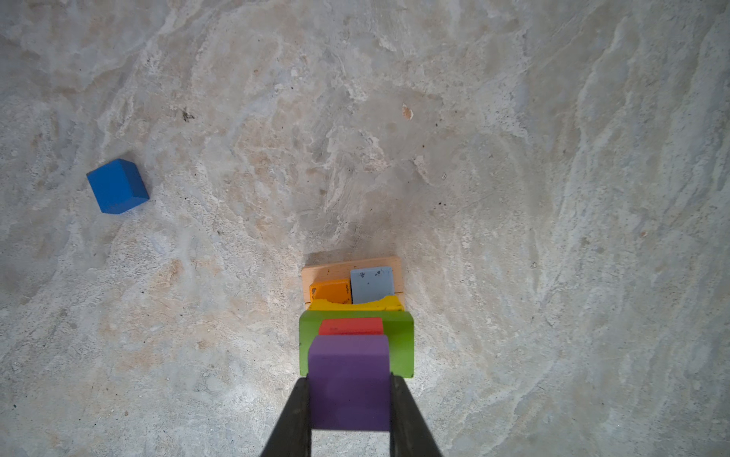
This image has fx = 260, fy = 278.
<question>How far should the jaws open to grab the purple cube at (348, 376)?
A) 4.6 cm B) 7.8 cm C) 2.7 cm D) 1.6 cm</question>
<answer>C)</answer>
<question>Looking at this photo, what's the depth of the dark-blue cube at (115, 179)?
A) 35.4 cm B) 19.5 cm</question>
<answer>B)</answer>
